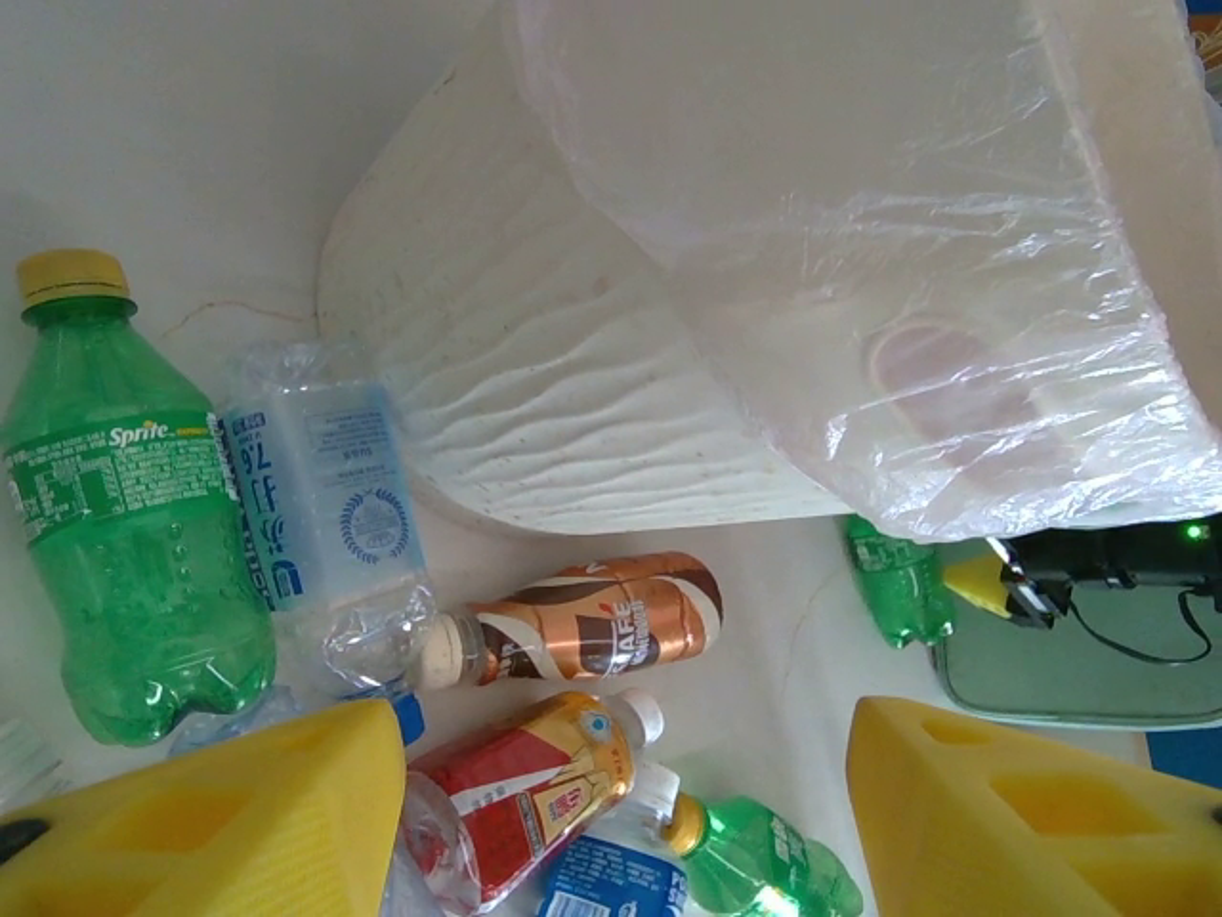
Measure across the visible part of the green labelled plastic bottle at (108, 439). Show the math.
Real size ~ 15.6 cm
Edge pixels: (58, 251), (183, 716)
Apparent size = sqrt((183 - 58)**2 + (716 - 251)**2) = 482 px
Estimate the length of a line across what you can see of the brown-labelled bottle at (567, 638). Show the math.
Real size ~ 5.0 cm
Edge pixels: (555, 574), (576, 679)
Apparent size = sqrt((576 - 555)**2 + (679 - 574)**2) = 107 px
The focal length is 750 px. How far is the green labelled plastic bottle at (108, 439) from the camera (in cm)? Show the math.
Depth = focal length * real size / apparent size = 750 * 15.6 / 482 = 24.3 cm
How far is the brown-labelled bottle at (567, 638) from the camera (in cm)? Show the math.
Depth = focal length * real size / apparent size = 750 * 5.0 / 107 = 35.0 cm
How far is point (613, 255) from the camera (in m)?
0.196
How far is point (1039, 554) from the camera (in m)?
0.476
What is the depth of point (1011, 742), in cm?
7.6
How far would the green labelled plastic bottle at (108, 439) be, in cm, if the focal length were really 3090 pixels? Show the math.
Depth = focal length * real size / apparent size = 3090 * 15.6 / 482 = 100.0 cm
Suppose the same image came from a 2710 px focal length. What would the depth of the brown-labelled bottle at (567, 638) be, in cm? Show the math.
Depth = focal length * real size / apparent size = 2710 * 5.0 / 107 = 126.6 cm
